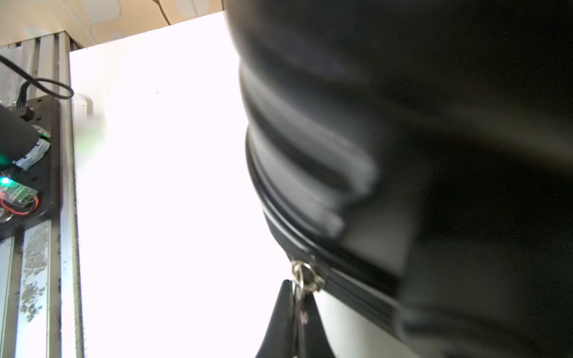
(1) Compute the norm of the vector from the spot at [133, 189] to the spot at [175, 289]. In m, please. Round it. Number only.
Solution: 0.12
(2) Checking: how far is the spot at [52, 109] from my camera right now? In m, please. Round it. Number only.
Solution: 0.27
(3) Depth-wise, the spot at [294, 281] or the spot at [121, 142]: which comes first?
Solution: spot at [294, 281]
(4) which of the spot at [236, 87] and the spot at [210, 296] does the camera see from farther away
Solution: spot at [236, 87]
